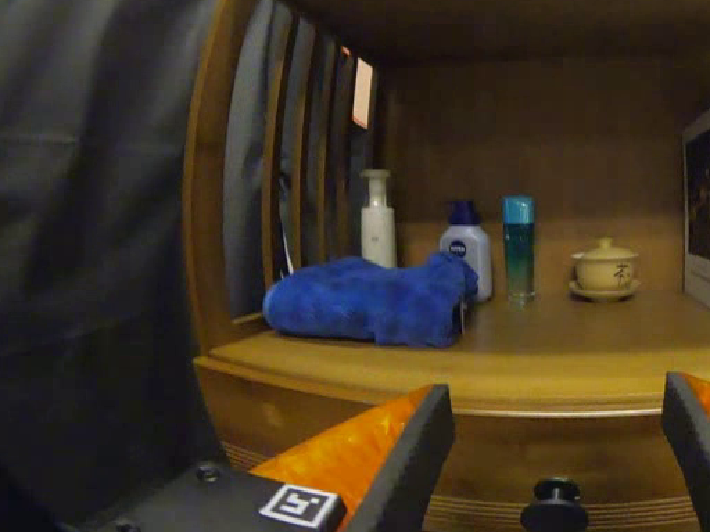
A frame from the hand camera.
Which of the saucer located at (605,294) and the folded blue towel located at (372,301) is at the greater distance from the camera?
The saucer
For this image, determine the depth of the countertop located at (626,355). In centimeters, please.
29 cm
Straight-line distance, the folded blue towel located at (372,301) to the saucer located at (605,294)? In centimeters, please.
29 cm
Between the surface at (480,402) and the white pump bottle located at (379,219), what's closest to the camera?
The surface at (480,402)
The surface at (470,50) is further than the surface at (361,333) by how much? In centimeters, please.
17 cm
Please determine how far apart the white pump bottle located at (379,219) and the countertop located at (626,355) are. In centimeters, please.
40 cm
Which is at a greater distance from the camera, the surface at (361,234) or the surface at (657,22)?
The surface at (361,234)
